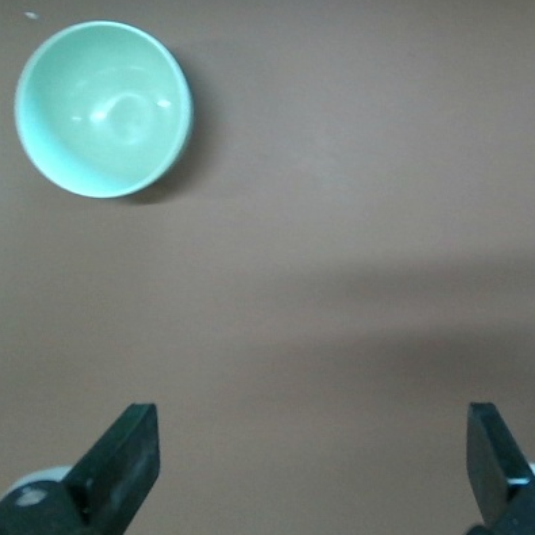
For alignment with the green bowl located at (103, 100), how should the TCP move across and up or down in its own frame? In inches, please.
7.7 in to the left, then 5.3 in up.
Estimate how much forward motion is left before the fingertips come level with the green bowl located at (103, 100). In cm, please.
28.8 cm.
